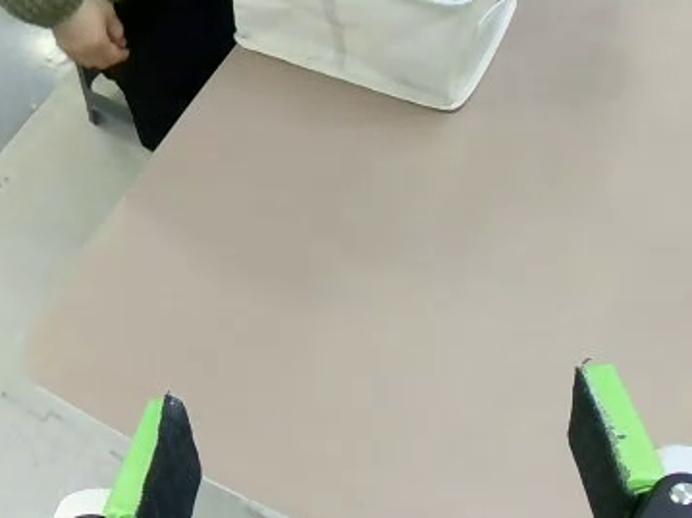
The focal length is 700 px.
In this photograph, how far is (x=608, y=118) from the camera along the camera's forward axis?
69.7 cm

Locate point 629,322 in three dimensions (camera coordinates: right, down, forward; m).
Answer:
(0.250, 0.059, 0.583)

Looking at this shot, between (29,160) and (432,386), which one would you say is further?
(29,160)

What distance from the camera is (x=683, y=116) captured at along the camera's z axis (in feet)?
2.29

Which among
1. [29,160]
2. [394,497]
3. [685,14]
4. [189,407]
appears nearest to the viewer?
[394,497]

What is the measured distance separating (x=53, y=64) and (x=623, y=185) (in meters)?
1.92

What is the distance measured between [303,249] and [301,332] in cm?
8.1

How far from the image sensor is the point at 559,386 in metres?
0.56

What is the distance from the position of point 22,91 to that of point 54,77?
0.377 ft

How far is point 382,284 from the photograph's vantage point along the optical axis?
609mm

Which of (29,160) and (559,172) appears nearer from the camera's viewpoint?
(559,172)

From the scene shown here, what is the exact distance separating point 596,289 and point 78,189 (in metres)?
1.49

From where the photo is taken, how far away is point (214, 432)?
0.55m

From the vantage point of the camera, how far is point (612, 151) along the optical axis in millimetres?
676

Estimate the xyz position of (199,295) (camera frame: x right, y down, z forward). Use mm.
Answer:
(-129, 33, 608)

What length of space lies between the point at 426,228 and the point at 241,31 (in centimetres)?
31.2

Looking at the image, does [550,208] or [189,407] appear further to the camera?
[550,208]

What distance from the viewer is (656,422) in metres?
0.54

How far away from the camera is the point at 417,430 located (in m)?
0.54

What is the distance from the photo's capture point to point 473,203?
2.132ft

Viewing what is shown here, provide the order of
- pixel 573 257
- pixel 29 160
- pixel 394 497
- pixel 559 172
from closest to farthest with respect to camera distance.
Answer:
pixel 394 497 < pixel 573 257 < pixel 559 172 < pixel 29 160

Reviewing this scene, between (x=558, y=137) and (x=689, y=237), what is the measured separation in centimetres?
16.9

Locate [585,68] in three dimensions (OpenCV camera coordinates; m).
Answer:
(0.271, -0.210, 0.734)
